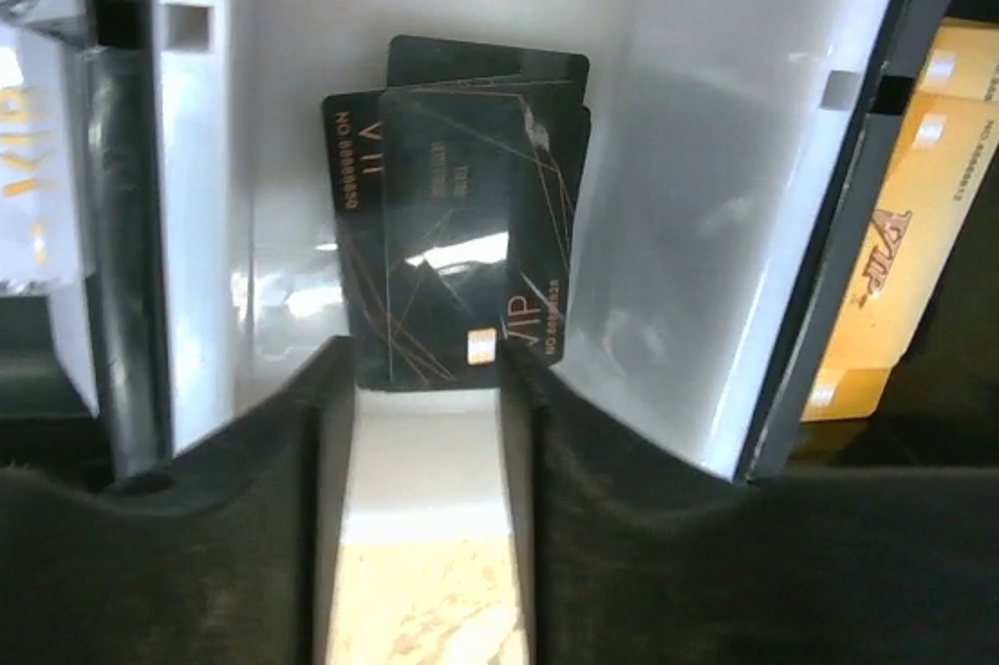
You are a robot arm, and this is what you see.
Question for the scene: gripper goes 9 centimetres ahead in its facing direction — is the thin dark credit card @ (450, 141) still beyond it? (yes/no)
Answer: No
